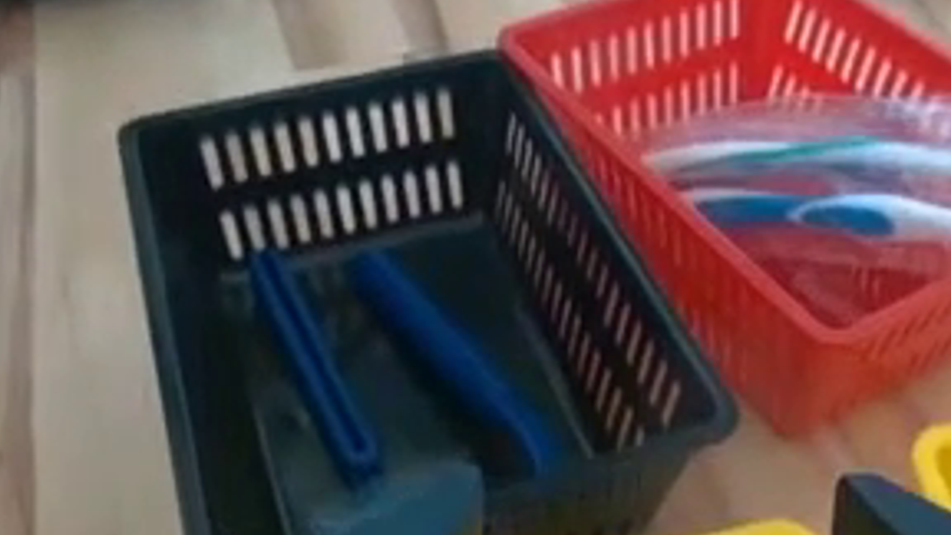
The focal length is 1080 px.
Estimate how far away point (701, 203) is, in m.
0.319
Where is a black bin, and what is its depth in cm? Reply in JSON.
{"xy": [407, 160], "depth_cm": 32.4}
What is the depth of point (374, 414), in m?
0.284
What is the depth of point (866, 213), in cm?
28.3
